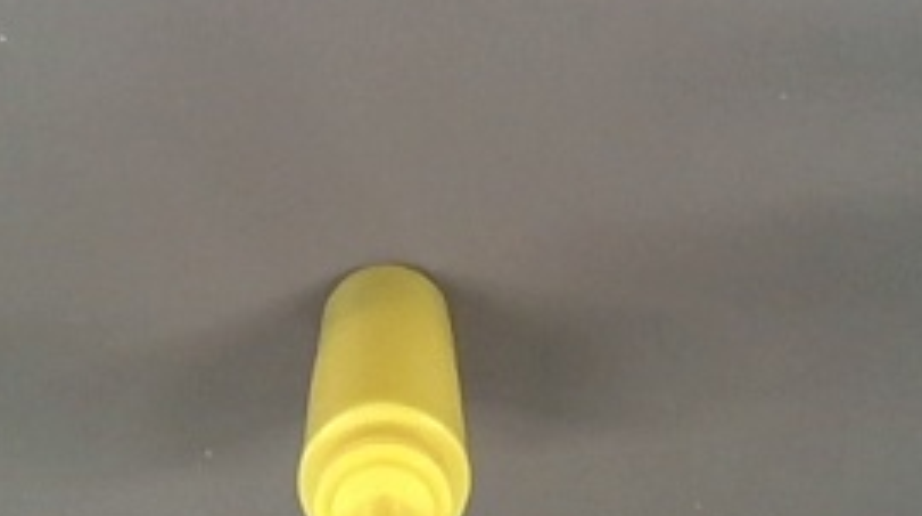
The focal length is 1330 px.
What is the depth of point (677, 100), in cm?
49.0
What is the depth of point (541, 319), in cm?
50.6
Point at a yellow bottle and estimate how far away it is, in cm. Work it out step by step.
Location: (384, 432)
Edge pixels: (302, 507), (466, 507)
Size in pixels = 466 - 302 = 164 px
Real size ≈ 4.5 cm
Depth = focal length * real size / size in pixels = 1330 * 4.5 / 164 = 36.5 cm
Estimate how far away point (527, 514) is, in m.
0.521
